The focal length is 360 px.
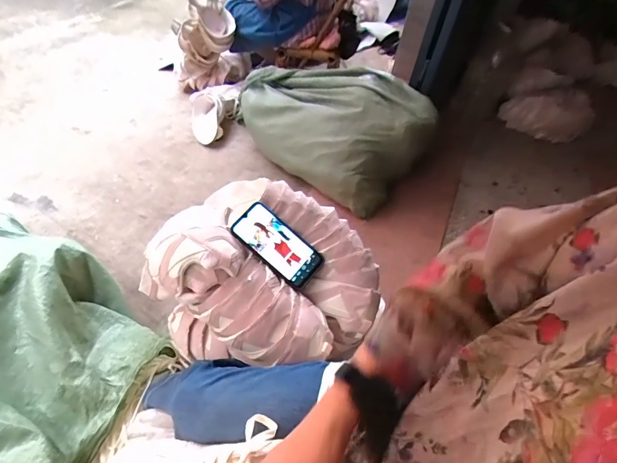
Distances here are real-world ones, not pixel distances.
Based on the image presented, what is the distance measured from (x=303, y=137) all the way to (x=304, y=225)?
2.132ft

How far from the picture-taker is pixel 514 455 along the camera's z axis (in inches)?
7.94

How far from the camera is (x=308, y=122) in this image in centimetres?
123.2

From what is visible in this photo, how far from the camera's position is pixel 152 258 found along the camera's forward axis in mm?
603

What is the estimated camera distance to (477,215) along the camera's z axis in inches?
52.50

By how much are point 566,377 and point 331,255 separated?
477mm

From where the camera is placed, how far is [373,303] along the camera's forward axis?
65.0 centimetres

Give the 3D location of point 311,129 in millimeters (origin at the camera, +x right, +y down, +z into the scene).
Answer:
(10, -349, 1219)

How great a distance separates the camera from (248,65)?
2074 millimetres

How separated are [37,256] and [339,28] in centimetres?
173.0

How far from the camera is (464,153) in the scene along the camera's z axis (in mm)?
1471

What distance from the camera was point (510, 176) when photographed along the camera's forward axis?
5.058 feet

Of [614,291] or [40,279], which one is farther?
[40,279]

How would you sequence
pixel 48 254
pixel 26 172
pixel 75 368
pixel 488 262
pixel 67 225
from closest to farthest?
pixel 488 262, pixel 75 368, pixel 48 254, pixel 67 225, pixel 26 172

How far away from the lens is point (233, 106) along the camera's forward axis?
5.545 ft

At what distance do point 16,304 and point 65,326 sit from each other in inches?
4.19

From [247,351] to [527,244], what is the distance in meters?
0.451

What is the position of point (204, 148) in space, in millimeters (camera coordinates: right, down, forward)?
(-456, -364, 1556)

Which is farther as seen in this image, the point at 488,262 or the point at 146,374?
the point at 146,374

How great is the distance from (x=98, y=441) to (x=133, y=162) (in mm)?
1104

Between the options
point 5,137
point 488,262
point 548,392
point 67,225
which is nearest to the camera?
point 548,392

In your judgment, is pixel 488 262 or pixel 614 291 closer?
pixel 614 291

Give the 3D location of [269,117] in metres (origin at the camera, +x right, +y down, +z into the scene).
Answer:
(-0.148, -0.429, 1.340)
